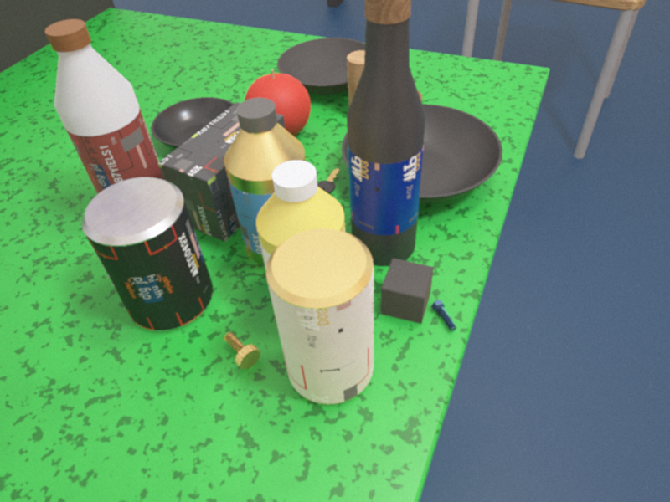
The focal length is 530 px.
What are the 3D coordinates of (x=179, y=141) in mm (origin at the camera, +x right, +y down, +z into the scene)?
(-185, -130, 633)

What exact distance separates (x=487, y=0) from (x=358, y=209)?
235.2 centimetres

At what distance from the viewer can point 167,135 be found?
2.072 feet

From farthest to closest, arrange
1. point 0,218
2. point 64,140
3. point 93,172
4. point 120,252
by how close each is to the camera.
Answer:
1. point 64,140
2. point 0,218
3. point 93,172
4. point 120,252

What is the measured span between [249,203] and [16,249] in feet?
0.86

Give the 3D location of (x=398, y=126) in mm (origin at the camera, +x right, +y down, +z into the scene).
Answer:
(45, -89, 380)

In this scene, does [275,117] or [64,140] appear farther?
[64,140]

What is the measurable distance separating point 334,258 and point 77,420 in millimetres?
235

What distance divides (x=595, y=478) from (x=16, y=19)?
1.21m

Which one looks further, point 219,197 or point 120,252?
point 219,197

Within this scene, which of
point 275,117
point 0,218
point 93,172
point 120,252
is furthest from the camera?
point 0,218

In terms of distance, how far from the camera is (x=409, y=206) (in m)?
0.44

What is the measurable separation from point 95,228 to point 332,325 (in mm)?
186

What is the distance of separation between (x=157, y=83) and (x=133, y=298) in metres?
0.44

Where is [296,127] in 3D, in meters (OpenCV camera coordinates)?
(-0.044, -0.140, 0.602)

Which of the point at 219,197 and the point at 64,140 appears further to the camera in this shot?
the point at 64,140

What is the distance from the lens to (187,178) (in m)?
0.47

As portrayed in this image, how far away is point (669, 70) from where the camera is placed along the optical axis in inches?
74.79

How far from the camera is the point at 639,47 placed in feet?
6.67

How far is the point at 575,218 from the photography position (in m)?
1.40

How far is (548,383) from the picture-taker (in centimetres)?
107.7

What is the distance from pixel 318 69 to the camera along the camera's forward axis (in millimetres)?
737

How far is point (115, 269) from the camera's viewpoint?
388 mm
